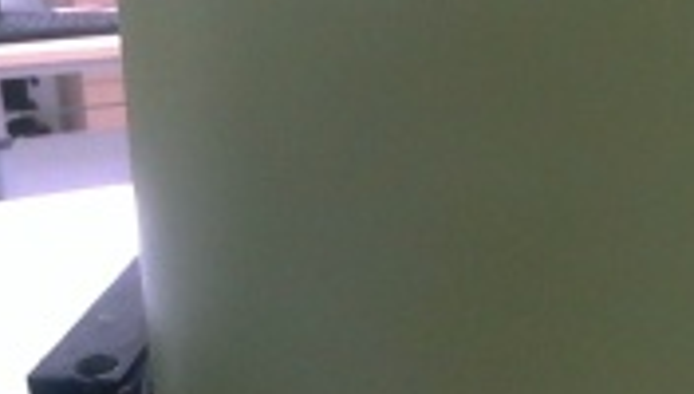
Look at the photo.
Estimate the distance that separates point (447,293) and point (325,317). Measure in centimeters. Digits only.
0.7

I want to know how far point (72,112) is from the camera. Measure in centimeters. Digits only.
267.3

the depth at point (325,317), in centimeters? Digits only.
4.5

